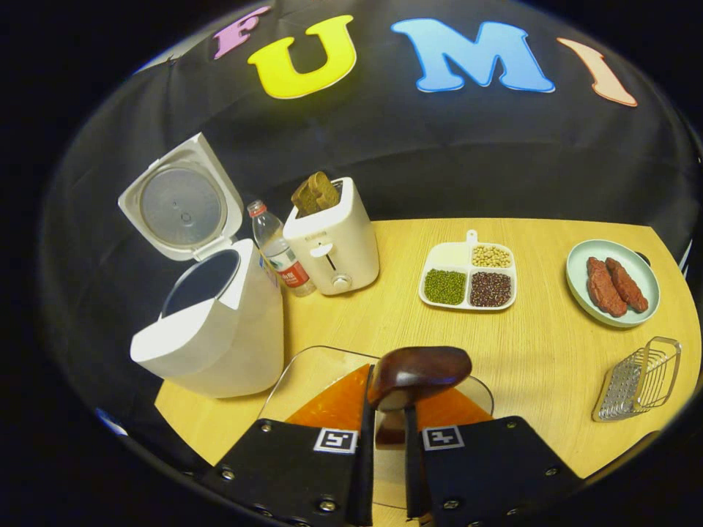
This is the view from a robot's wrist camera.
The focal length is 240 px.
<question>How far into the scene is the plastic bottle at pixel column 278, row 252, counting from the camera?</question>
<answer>Roughly 377mm.</answer>
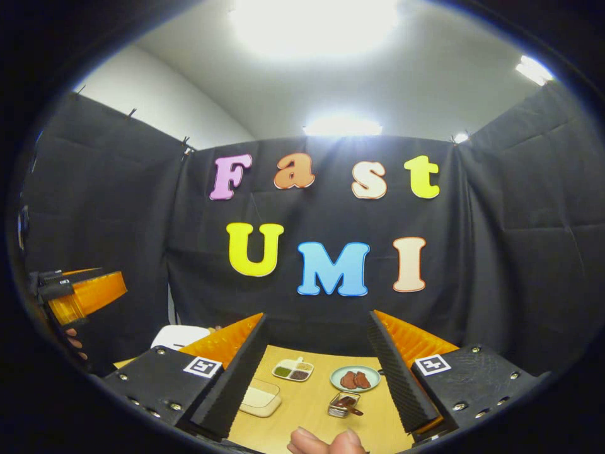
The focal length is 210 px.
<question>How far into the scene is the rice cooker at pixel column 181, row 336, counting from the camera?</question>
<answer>Roughly 588mm.</answer>
